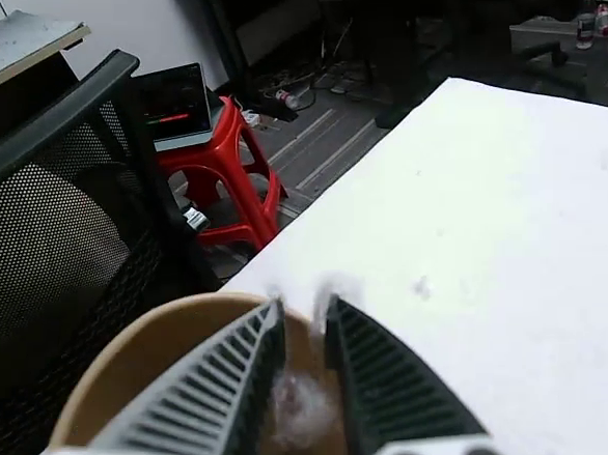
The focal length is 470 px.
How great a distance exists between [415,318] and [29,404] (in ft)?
1.616

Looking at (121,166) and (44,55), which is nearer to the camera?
(121,166)

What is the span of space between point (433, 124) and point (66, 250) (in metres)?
0.448

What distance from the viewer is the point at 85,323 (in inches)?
23.80

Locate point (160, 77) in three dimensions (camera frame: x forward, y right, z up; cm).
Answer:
(118.9, -36.4, 38.1)

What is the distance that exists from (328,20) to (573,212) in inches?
68.00

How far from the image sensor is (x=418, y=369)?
0.324 feet

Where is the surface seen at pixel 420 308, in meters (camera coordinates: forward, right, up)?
(0.378, 0.094, -0.065)

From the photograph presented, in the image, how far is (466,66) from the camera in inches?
59.42

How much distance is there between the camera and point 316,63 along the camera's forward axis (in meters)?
2.034

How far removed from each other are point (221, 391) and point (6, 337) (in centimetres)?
54.8

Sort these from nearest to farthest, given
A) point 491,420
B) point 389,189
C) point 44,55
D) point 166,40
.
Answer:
point 491,420 → point 389,189 → point 44,55 → point 166,40

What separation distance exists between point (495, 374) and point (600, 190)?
203 millimetres

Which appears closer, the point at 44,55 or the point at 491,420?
the point at 491,420

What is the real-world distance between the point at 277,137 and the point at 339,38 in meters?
0.526

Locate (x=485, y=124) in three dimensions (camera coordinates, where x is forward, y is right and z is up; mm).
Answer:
(511, 199, 113)

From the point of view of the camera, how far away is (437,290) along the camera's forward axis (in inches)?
15.18

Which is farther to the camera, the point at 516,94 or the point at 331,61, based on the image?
the point at 331,61

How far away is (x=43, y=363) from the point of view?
1.900ft

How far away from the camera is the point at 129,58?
441 mm

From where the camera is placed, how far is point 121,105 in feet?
1.598

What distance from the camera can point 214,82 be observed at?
6.520ft

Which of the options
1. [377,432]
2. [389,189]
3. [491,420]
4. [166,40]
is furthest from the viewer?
[166,40]
